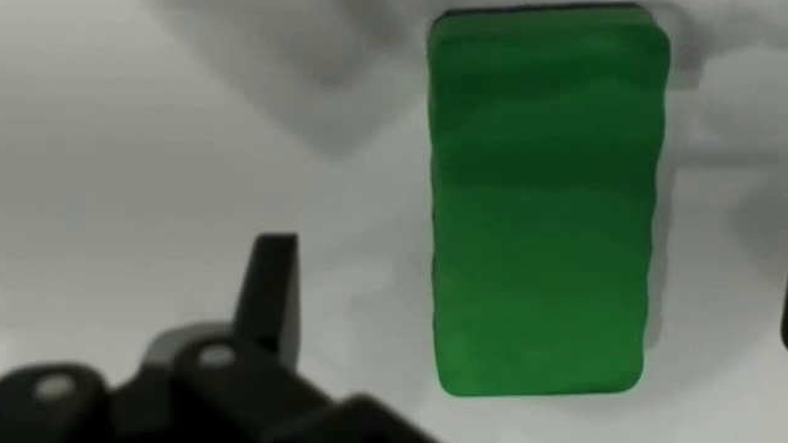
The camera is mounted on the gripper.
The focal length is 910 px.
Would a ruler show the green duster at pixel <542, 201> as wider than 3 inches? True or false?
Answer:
false
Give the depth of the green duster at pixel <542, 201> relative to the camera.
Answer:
22.1 centimetres, roughly.
